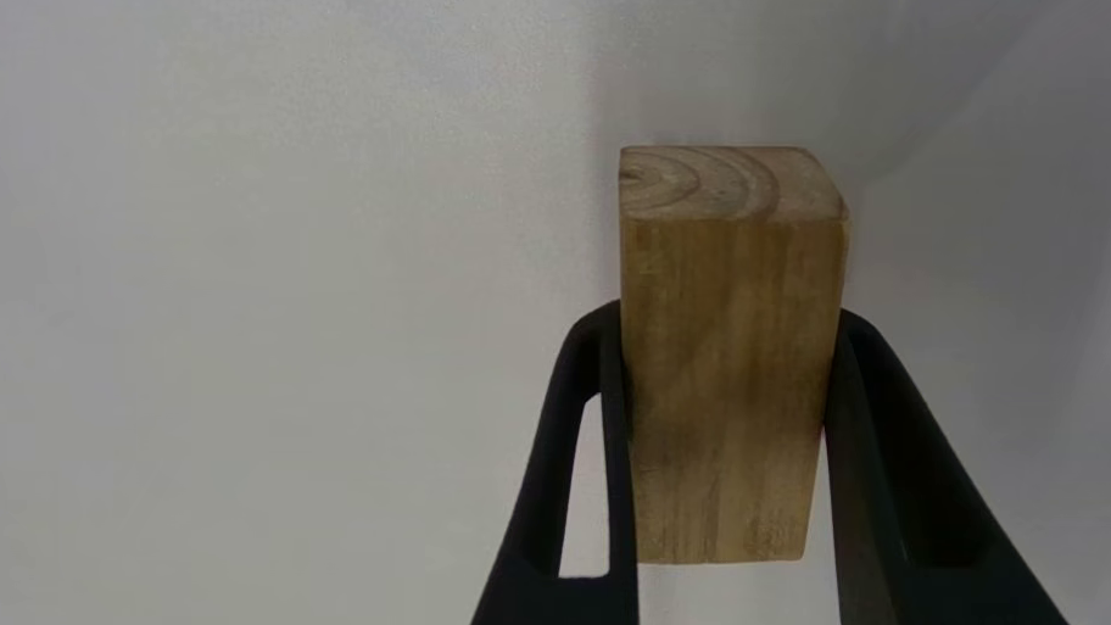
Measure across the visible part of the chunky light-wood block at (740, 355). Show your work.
Real span ≈ 2.8 cm
Endpoints: (623, 355), (832, 355)
Apparent span = 832 − 623 = 209 px
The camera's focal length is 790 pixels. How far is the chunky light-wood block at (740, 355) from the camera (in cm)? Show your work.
Depth = focal length × real span / apparent span = 790 × 2.8 / 209 = 10.6 cm
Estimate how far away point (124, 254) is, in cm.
16.0
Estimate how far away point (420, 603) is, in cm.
21.2
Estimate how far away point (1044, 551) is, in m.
0.170
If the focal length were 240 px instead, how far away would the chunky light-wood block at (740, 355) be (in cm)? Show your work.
Depth = focal length × real span / apparent span = 240 × 2.8 / 209 = 3.2 cm
